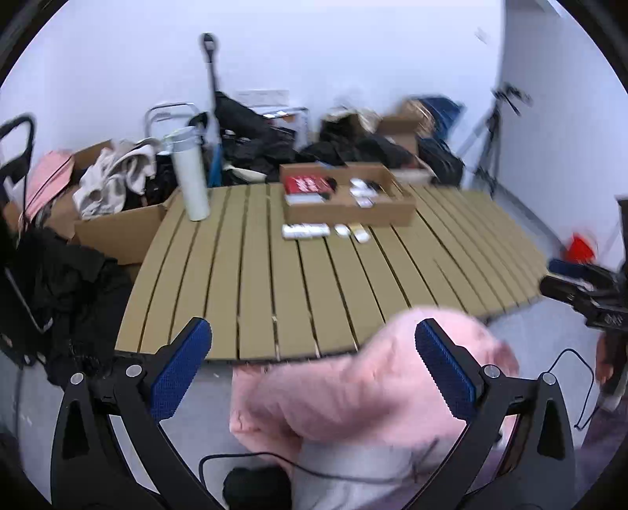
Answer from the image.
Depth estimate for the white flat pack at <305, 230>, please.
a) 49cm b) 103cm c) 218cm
a)
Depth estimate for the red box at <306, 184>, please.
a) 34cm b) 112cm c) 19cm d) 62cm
d)
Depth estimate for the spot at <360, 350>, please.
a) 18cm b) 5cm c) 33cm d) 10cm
c)
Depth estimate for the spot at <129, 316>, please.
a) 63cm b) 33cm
b)
